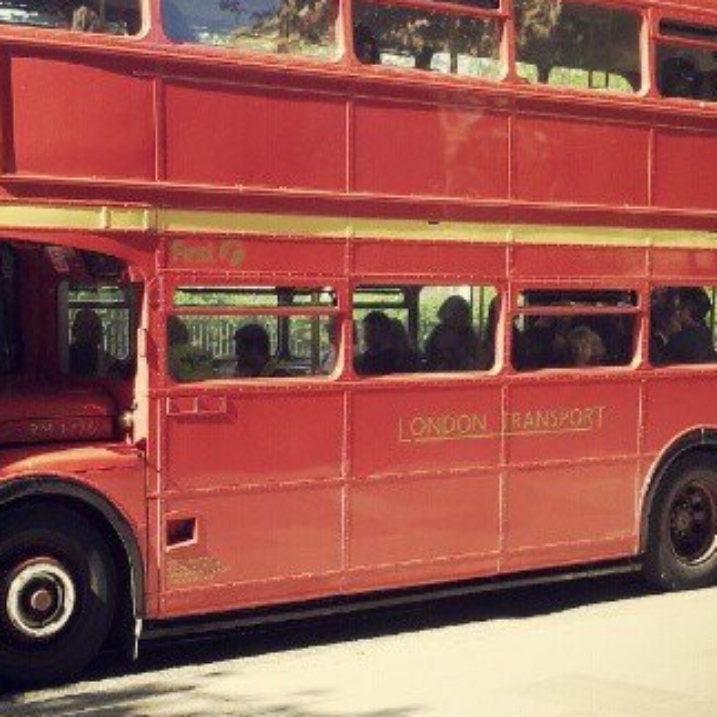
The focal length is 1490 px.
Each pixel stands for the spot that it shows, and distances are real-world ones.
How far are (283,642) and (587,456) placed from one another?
2.04 metres

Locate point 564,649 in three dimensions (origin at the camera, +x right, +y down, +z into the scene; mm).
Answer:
(904, 1277, 6713)

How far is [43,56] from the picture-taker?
592 centimetres

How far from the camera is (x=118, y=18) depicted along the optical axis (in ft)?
20.2

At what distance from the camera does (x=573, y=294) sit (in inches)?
315

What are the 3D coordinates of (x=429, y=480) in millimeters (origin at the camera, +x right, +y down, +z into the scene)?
(345, 597, 7384)

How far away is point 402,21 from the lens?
7080mm

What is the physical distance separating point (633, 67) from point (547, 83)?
2.17 ft

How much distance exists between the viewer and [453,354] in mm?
7539

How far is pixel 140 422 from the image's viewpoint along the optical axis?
646cm

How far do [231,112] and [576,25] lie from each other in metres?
2.23

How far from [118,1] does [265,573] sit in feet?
8.61

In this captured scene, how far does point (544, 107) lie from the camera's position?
7585mm

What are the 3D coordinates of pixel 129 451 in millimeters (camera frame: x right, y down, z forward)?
(-992, 406, 6442)

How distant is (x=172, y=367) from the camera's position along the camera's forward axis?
6511mm

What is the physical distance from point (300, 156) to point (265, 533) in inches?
67.8

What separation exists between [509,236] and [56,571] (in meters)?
2.88

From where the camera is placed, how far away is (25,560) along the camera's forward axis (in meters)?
6.22

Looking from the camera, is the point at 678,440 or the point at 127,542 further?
the point at 678,440

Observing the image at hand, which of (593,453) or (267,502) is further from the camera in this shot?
(593,453)
